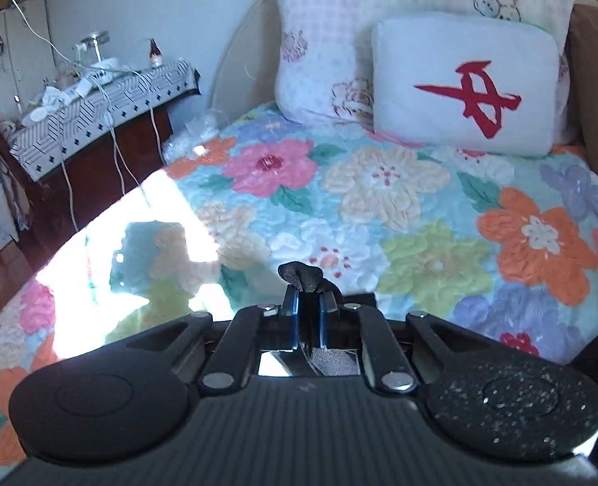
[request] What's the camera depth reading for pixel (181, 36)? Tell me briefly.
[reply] Estimated at 85.3 centimetres.
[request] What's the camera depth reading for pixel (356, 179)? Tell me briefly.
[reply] Estimated at 40.6 centimetres.
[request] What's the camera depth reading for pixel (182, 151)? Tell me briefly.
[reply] Estimated at 67.2 centimetres.
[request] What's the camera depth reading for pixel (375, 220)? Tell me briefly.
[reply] Estimated at 34.9 centimetres.
